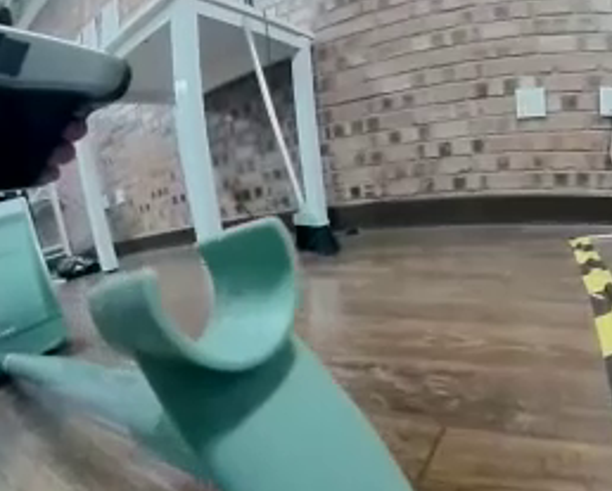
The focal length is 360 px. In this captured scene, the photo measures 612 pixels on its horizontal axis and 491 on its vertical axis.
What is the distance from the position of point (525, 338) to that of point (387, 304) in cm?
18.0

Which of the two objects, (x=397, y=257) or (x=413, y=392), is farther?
(x=397, y=257)

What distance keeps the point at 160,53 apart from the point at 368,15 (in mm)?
704

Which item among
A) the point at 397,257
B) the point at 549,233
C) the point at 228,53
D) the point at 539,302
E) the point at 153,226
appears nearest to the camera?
the point at 539,302

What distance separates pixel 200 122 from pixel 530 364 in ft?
3.209

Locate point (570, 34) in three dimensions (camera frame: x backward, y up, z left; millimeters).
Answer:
(-856, 691, -723)

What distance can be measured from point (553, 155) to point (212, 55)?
46.57 inches

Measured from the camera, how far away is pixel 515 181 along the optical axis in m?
1.023

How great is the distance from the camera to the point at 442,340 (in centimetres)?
28.5

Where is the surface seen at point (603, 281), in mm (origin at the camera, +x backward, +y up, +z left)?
(-361, -28, -379)

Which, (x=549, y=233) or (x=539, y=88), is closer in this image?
(x=549, y=233)

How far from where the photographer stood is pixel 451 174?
1.150 m

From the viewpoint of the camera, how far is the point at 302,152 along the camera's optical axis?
1.390 metres

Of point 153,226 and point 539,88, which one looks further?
point 153,226

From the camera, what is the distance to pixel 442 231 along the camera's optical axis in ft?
3.403

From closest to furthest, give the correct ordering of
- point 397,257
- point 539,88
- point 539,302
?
1. point 539,302
2. point 397,257
3. point 539,88

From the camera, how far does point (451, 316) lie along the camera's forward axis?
1.111 ft

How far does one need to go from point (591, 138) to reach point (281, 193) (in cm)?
118.9

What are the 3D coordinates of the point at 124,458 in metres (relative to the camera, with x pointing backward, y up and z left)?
(-0.205, -0.127, 0.125)

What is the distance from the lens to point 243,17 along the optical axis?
107.9cm

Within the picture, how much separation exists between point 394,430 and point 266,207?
152.9 centimetres

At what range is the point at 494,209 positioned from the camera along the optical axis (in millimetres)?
1067

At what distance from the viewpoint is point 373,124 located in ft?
4.251
